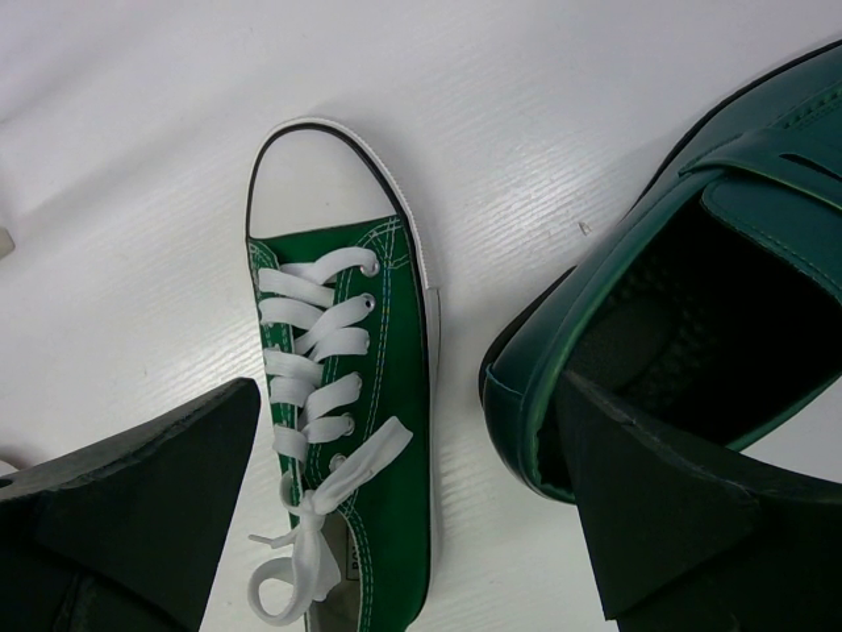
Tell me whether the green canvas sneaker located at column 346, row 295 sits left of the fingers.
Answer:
Yes.
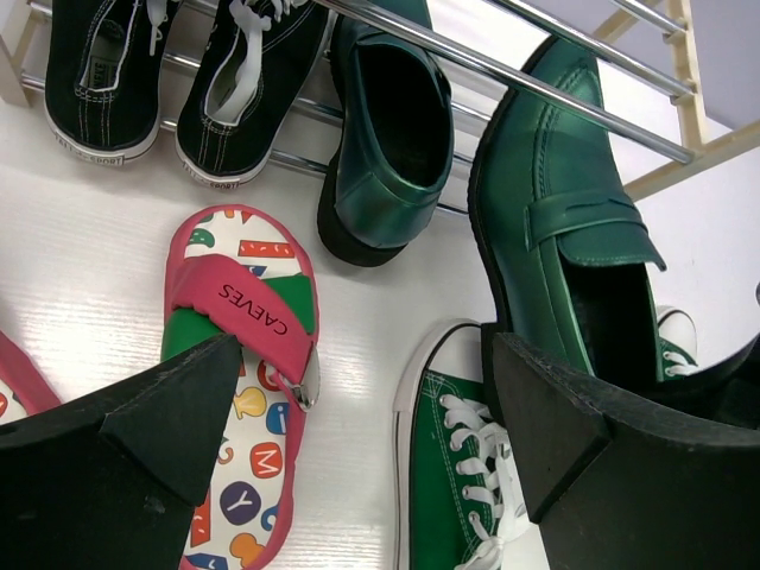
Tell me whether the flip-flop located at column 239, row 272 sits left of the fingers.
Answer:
Yes.
